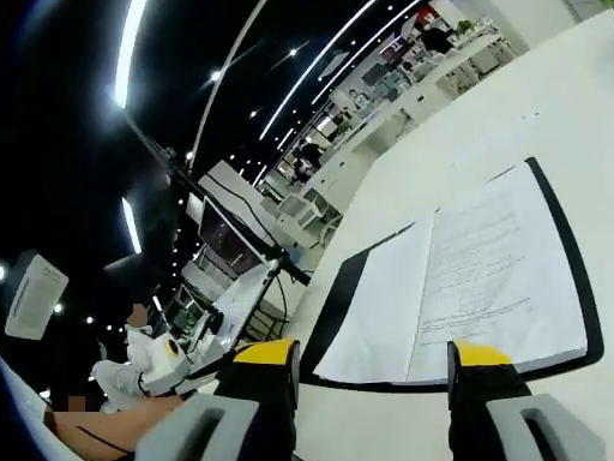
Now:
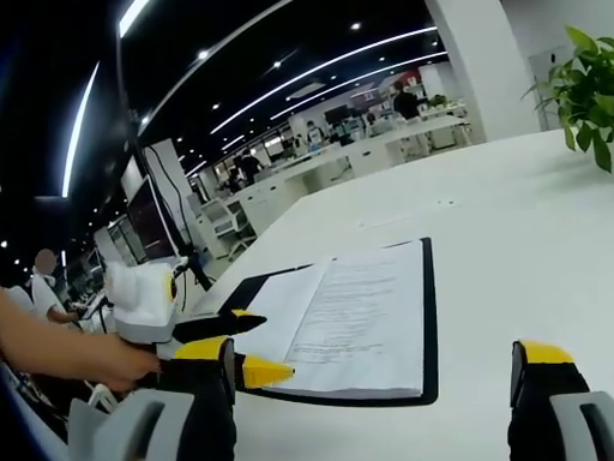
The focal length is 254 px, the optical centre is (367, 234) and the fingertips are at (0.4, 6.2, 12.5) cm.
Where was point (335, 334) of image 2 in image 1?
[468, 298]
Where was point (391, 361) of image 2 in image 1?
[546, 317]
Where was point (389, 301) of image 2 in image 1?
[519, 242]
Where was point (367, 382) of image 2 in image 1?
[526, 351]
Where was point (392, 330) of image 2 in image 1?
[536, 276]
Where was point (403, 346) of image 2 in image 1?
[554, 294]
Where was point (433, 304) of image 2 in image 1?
[569, 232]
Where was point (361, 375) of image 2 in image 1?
[516, 343]
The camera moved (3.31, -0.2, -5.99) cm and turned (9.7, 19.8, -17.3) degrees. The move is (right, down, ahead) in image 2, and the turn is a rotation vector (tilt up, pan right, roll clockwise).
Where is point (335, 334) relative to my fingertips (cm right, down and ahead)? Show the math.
In image 1: (468, 298)
Lens distortion: small
With the camera's turn undone = (468, 298) rotated by (-9.7, -19.8, 17.3) degrees = (350, 355)
Parallax in y = 355 - 334 = 21 px
Pixels from centre = 355 - 234 = 121 px
Depth = (focal length * move down - pixels from centre * move ahead) / parallax = (254 * (-0.2) - 121 * (-5.99)) / 21 = (-50.8 - (-724.79)) / 21 = 673.99 / 21 = 32.1 cm
Right of the camera ≈ -4.3 cm
Down from the camera ≈ 13.4 cm
Offset = (right, down, depth) - fingertips = (-4.3, 13.4, 32.1) - (0.4, 6.2, 12.5) = (-4.7, 7.2, 19.6) cm
Would the fingertips close on that exact spot? no
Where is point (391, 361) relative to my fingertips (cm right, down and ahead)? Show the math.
In image 1: (546, 317)
Lens distortion: too large to triangulate
Depth ≈ 24.9 cm
Right of the camera ≈ 2.6 cm
Down from the camera ≈ 13.8 cm
Offset = (right, down, depth) - fingertips = (2.6, 13.8, 24.9) - (0.4, 6.2, 12.5) = (2.2, 7.6, 12.4) cm
Would the fingertips close on that exact spot? no
